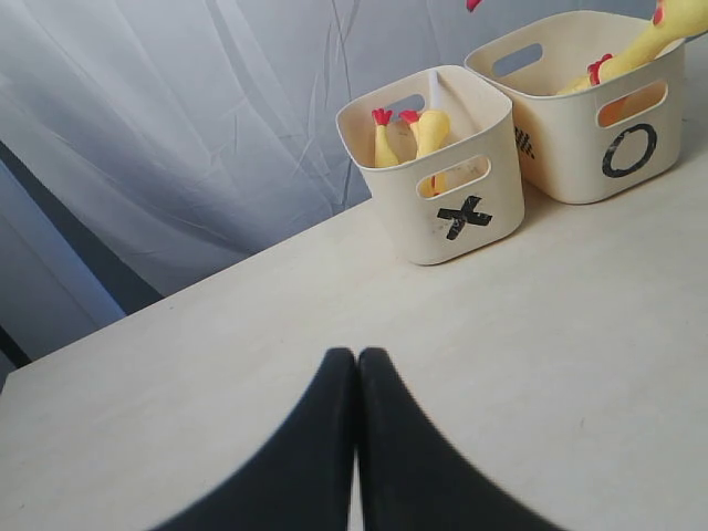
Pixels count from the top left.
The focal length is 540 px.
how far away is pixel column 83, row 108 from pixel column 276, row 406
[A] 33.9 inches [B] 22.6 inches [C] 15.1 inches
[B]
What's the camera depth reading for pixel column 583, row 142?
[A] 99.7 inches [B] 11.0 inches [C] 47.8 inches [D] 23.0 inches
[D]
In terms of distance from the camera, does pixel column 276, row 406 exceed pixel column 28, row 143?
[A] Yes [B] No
[B]
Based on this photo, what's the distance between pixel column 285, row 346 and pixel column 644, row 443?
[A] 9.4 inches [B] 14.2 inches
[B]
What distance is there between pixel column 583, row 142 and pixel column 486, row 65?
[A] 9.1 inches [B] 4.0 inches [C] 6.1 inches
[A]
